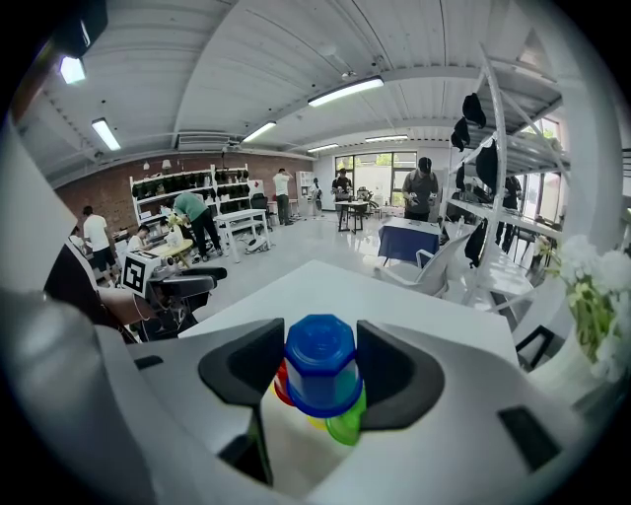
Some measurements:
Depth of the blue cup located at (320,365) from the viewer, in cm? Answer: It's about 7.6 cm away.
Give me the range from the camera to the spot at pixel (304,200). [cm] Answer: I'd say 566.6 cm.
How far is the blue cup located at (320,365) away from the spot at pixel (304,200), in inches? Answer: Best guess: 234.2 in.
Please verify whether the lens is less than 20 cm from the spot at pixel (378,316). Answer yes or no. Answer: No.
